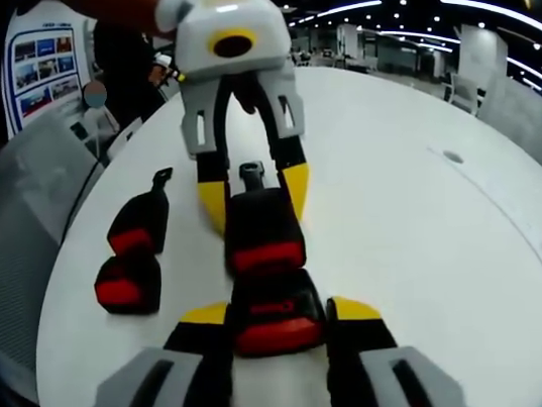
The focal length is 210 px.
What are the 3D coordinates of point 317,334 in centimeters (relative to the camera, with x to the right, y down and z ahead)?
(2.3, 6.5, 9.0)

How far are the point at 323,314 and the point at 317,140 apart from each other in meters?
0.26

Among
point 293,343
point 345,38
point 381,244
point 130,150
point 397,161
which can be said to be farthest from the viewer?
point 345,38

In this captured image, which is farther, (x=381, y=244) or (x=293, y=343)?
(x=381, y=244)

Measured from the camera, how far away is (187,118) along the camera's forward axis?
14.3cm

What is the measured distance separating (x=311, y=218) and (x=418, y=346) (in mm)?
135

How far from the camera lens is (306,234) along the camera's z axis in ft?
0.55

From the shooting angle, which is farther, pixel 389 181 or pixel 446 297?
pixel 389 181

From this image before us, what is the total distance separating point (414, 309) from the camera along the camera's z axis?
107 mm

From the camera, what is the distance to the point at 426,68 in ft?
11.09

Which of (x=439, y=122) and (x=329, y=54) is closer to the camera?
(x=439, y=122)

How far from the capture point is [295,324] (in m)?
0.09

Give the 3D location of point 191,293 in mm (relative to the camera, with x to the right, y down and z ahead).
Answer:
(-57, 64, 135)

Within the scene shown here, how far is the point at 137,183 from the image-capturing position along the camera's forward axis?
0.26 metres

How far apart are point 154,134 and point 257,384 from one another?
0.50 metres

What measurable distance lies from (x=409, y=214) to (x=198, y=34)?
0.22 meters

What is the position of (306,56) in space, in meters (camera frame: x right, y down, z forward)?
(0.889, -3.771, 4.451)

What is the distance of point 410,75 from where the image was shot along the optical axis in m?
3.78

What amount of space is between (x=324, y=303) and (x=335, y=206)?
0.10 m

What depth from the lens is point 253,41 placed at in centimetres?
10.0

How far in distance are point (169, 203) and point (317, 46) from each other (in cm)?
620.0

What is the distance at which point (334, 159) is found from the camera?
0.844 ft

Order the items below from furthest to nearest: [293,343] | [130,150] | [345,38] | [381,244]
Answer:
[345,38] > [130,150] > [381,244] > [293,343]
